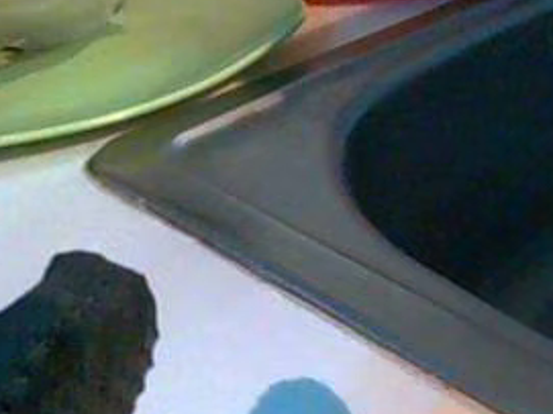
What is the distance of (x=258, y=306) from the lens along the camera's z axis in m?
0.21

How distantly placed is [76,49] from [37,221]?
12.8 cm

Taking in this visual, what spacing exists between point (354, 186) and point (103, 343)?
0.20 meters

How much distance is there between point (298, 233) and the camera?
24.0 centimetres

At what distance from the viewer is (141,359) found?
100 millimetres

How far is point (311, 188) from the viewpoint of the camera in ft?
0.86

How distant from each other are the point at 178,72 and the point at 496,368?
0.635ft

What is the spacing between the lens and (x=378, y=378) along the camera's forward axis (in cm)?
18.6

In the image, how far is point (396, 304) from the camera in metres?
0.21

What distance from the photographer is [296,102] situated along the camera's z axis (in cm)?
31.6

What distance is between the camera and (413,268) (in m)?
0.22

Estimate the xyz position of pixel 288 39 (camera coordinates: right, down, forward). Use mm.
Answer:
(6, -75, 370)

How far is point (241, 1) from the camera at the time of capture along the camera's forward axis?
1.286ft

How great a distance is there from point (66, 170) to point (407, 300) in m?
0.14

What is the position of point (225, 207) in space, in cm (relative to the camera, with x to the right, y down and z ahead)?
(-1.5, 0.0, 25.8)

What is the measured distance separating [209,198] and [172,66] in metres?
0.09

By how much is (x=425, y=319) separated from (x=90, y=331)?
0.13m

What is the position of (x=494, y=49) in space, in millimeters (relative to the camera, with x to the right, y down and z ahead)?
(102, -74, 375)
